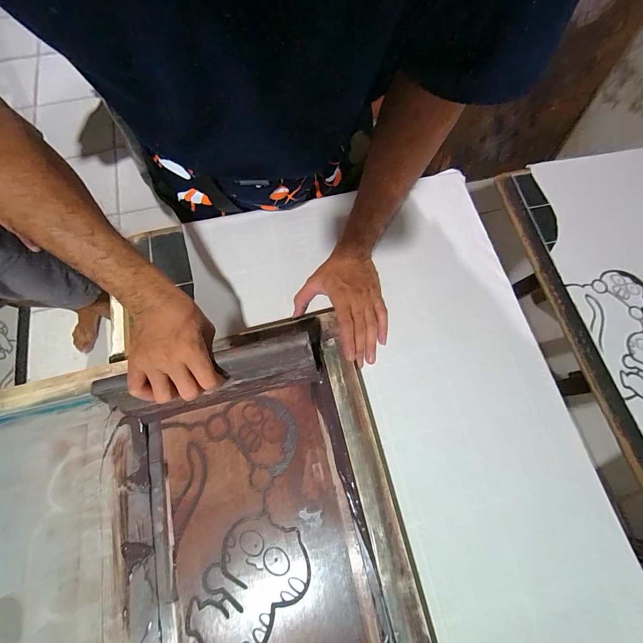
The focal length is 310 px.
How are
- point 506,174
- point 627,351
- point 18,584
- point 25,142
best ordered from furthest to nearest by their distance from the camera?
point 506,174 → point 627,351 → point 18,584 → point 25,142

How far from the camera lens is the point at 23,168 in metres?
0.270

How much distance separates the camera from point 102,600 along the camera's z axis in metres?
0.361

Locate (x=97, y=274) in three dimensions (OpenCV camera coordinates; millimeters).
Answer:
(-233, -49, 320)

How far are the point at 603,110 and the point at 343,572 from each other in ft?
6.196

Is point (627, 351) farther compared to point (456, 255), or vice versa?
point (627, 351)

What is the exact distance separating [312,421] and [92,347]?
1.190 meters

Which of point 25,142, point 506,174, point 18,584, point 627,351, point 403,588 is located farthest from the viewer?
point 506,174

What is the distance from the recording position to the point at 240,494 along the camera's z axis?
0.396m

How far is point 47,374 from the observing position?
1.203 meters

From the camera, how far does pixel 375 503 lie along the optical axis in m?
0.357

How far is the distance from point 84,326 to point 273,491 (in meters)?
1.212

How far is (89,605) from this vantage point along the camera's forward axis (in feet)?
1.180

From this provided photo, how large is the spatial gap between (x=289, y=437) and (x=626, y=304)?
0.794m

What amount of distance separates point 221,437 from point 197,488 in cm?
6.8

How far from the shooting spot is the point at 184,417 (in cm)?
42.7

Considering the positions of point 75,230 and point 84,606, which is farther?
point 84,606

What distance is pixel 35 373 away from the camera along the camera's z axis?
1.192 metres

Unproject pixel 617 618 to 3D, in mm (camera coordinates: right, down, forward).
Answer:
(332, 334, 345)

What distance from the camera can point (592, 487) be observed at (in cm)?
38.9

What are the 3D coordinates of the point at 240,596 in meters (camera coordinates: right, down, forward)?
(-0.095, 0.324, 0.362)

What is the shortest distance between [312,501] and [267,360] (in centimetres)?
19.2

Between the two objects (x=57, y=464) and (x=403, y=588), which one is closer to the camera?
(x=403, y=588)
